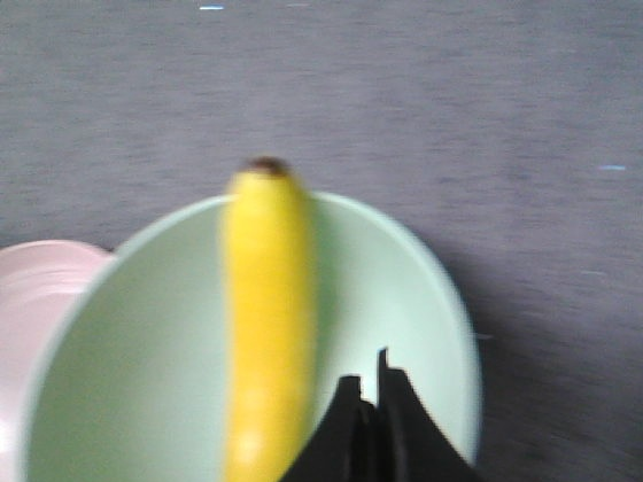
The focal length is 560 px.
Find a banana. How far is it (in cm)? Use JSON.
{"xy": [266, 235], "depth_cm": 24.3}
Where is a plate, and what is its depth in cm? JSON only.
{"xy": [126, 433], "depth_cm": 29.2}
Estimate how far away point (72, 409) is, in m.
0.27
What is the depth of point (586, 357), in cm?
30.9
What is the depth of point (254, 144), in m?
0.41
